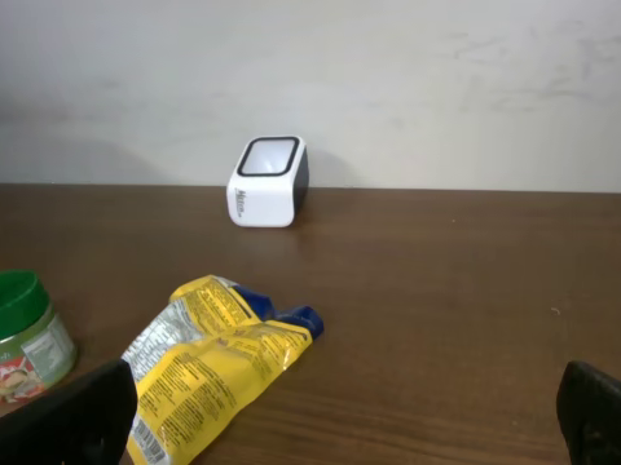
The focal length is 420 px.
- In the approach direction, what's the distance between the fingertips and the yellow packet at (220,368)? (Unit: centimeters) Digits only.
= 16.0
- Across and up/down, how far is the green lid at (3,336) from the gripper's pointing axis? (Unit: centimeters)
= left by 24.1 and down by 12.0
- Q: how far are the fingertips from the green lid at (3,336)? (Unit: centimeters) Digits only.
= 31.5
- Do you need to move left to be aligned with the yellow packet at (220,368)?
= Yes
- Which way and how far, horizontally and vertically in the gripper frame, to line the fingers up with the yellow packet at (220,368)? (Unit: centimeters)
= left by 8.7 and down by 14.4
